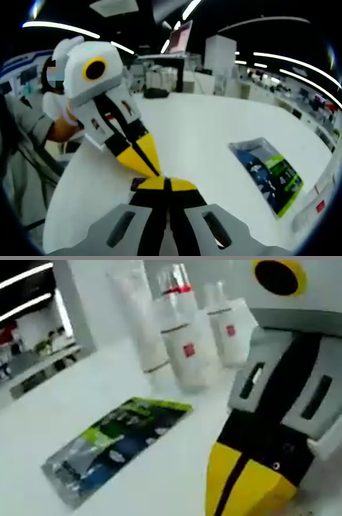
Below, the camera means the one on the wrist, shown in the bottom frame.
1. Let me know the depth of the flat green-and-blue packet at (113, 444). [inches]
9.8 inches.
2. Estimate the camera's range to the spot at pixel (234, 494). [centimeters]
10.9 centimeters.
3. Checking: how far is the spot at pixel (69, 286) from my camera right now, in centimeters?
263.0 centimeters.
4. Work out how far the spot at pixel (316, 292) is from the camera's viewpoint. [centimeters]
9.5 centimeters.
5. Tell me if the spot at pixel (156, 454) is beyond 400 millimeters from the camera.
No.
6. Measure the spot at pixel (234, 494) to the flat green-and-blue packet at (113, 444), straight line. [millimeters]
165 millimeters.
